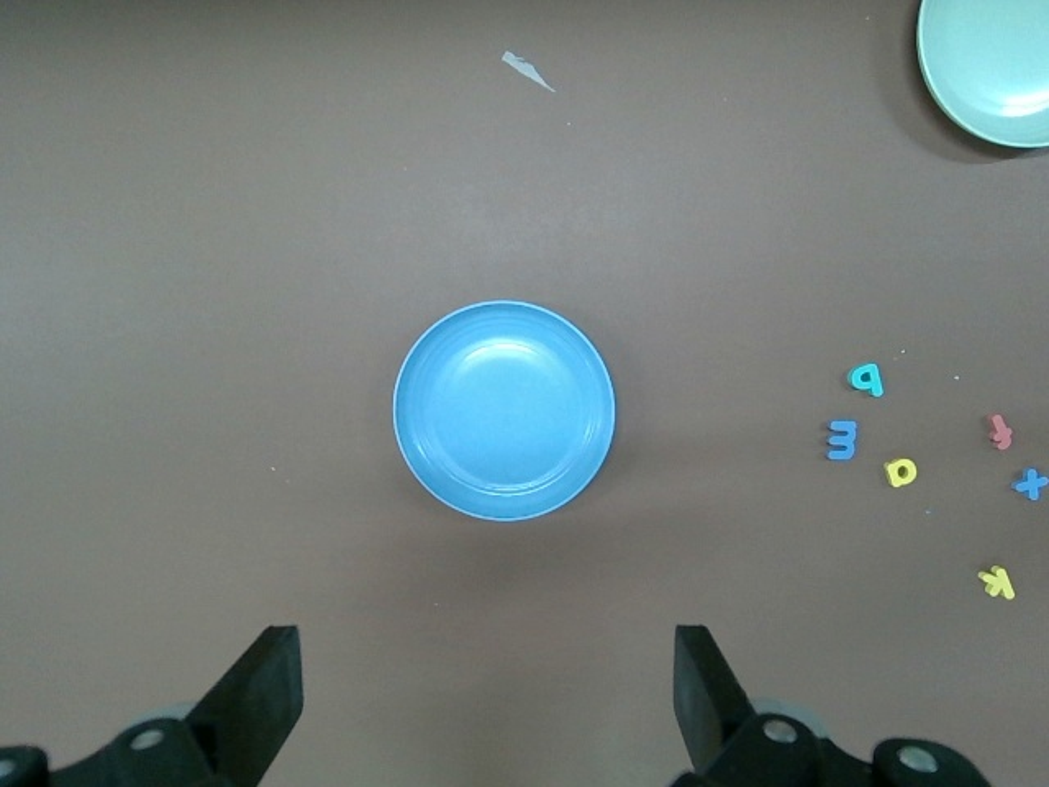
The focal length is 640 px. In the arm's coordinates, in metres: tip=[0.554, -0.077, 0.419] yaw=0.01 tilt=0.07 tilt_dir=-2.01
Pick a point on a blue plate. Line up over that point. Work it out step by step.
Blue plate: at (504, 402)
Where the gripper would land: (532, 399)
Offset right in the image ≈ -0.026 m
Offset up in the image ≈ -0.003 m
Image right, in the arm's axes = (cos(yaw), sin(yaw)) = (cos(0.01), sin(0.01)) = (1.000, 0.010)
Image up, in the arm's axes = (-sin(yaw), cos(yaw)) = (-0.010, 1.000)
Move = offset right * image right + offset up * image up = -0.026 * (1.000, 0.010) + (-0.003) * (-0.010, 1.000) = (-0.026, -0.003) m
New position = tip + move = (0.554, -0.077) + (-0.026, -0.003) = (0.528, -0.080) m
Distance to move = sqrt((-0.026)^2 + (-0.003)^2) = 0.026 m
Already lined up (within 0.02 m)? 0.026 >= 0.02, so no
